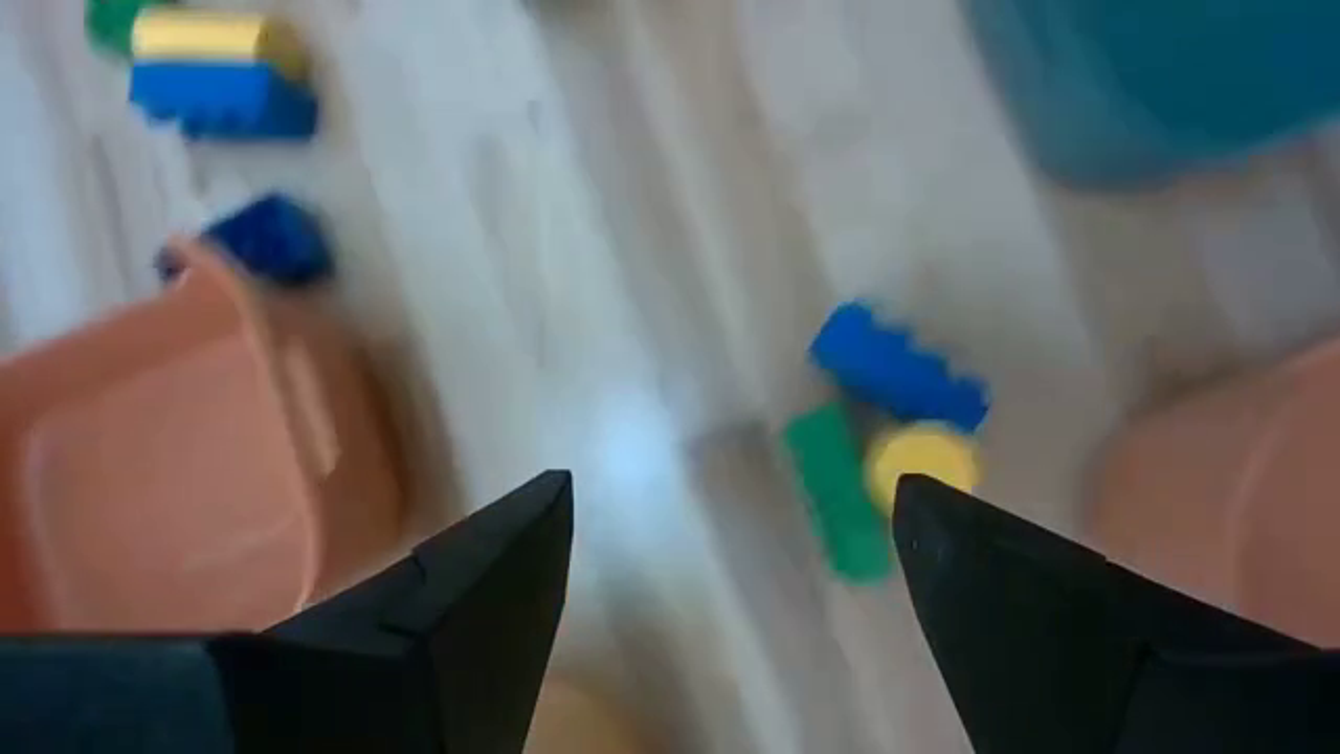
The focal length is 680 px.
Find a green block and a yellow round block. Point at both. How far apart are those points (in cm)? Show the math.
Green block: at (825, 459), depth ≈ 24.2 cm
Yellow round block: at (924, 449), depth ≈ 21.2 cm
Offset across the image ≈ 2.5 cm
Depth offset = 24.2 − 21.2 = 3.0 cm
Straight-line distance = √(offset across the image² + depth offset²) = √(2.5² + 3.0²) = 3.9 cm
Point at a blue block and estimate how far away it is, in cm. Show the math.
Position in the image: (895, 375)
Opposite edges: (823, 326), (981, 424)
Size in pixels = √((981 − 823)² + (424 − 326)²) = 186 px
Real size ≈ 6.4 cm
Depth = focal length × real size ÷ size in pixels = 680 × 6.4 ÷ 186 = 23.4 cm
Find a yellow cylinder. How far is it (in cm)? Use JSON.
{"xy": [183, 34], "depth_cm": 29.0}
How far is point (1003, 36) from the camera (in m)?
0.240
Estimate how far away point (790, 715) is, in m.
0.269
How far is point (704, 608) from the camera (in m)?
0.276
